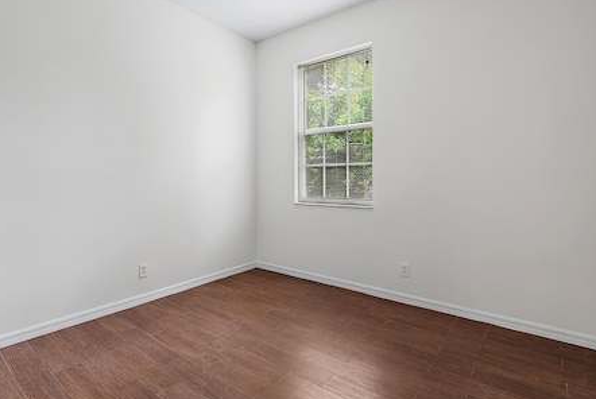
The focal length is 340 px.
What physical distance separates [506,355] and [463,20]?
2446 millimetres

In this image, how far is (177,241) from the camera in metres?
3.27

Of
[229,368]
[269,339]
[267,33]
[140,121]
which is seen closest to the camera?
[229,368]

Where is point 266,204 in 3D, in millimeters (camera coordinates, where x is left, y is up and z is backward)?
(412, -51, -4101)

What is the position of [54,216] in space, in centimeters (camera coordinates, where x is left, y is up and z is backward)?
(181, -12, -234)

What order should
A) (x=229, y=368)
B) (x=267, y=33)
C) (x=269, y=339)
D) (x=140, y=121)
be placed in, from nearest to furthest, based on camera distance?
1. (x=229, y=368)
2. (x=269, y=339)
3. (x=140, y=121)
4. (x=267, y=33)

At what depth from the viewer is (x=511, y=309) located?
2703 mm

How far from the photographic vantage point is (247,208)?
4087mm

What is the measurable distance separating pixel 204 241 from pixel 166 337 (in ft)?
4.26

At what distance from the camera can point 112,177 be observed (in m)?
2.69

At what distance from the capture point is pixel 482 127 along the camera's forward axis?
2741mm

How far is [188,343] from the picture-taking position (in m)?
2.31

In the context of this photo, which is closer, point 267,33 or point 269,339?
point 269,339

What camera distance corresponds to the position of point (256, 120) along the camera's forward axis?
412 centimetres

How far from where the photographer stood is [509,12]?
8.55 feet

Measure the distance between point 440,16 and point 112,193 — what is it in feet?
10.2

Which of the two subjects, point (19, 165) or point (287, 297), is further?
point (287, 297)

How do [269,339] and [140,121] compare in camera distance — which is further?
[140,121]

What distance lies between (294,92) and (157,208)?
197cm

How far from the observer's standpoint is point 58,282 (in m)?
2.38

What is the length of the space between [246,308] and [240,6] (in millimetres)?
2875

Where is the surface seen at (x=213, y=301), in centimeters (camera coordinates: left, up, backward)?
(80, -93, -309)

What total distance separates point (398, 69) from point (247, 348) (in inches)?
103
